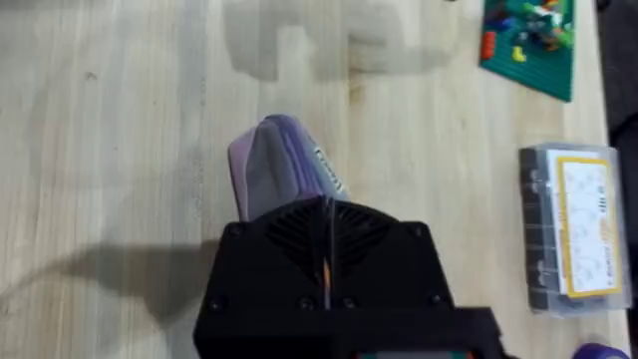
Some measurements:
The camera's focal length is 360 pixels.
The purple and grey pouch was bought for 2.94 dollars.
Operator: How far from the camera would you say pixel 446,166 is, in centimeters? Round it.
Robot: The camera is 40 centimeters from pixel 446,166.
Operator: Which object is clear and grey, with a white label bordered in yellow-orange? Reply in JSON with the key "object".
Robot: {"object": "plastic case"}
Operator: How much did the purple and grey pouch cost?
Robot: The purple and grey pouch cost 2.94 dollars.
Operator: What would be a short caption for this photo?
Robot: Robot gripper above a cluttered table
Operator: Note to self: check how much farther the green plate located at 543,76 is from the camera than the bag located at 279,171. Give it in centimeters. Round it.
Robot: Estimated 23 centimeters.
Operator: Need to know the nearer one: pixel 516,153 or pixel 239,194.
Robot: Pixel 239,194 is closest.
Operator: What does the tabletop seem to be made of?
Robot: Light-coloured wood
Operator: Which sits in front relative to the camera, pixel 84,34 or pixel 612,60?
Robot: Pixel 84,34 is nearer.
